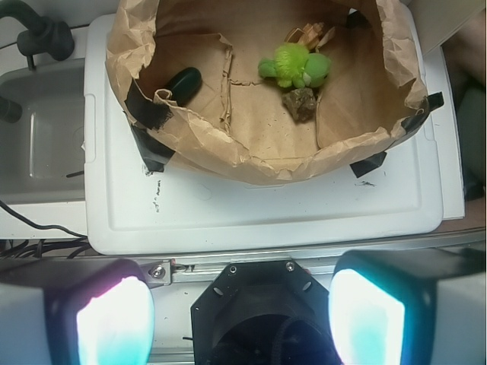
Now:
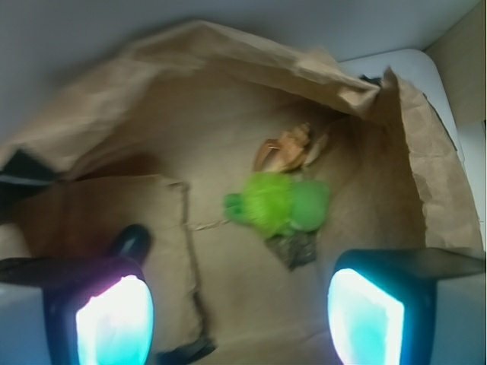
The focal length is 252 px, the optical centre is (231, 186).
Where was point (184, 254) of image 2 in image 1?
[223, 98]
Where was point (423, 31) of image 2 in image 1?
out of view
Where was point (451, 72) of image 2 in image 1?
[421, 17]
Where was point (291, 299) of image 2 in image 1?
[293, 143]
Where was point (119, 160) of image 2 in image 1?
[189, 29]
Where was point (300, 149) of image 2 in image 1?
[316, 34]
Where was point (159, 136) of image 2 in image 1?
[221, 17]
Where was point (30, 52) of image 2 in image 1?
out of view
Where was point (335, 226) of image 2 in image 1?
[331, 98]
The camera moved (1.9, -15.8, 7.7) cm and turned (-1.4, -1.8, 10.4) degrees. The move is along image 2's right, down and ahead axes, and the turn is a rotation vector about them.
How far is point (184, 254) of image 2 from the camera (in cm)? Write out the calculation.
Same point in image 1: (223, 98)
Lens distortion: small
Without the rotation = (223, 98) rotated by (1.4, 1.8, -10.4) degrees = (214, 93)
Disparity in y = 93 - 254 = -161 px
Pixels from centre = 93 - 186 = -93 px
Depth = (focal length × move down - pixels from centre × move ahead) / disparity = (252 × (-15.8) - (-93) × 7.7) / (-161) = (-3981.6 - (-716.1)) / (-161) = -3265.5 / (-161) = 20.3 cm
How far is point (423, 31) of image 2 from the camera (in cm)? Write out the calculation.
Same point in image 1: out of view, so can't triangulate
Estimated depth ≈ 17.4 cm
